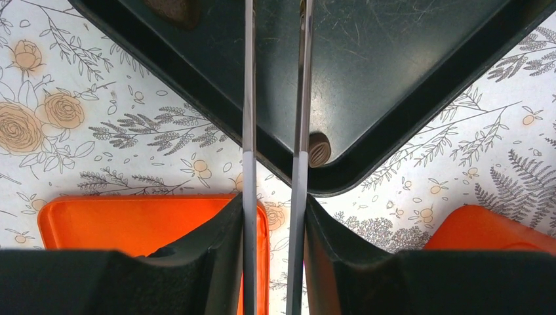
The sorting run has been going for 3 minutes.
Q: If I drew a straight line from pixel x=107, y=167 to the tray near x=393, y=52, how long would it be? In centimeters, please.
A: 23.3 cm
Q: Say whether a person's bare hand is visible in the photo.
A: No, there is no bare hand in view.
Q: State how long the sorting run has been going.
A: 3 minutes
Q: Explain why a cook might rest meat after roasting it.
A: Resting lets the juices settle back through the meat so fewer run out when it is carved.
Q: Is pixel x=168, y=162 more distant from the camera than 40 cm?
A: no
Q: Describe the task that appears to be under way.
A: The gripper seems to be picking up small brown pieces from a dark tray.
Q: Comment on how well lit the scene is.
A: The scene is bright enough to see the patterned surface and the objects on it clearly.
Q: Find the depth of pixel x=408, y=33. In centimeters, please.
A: 19.5 cm
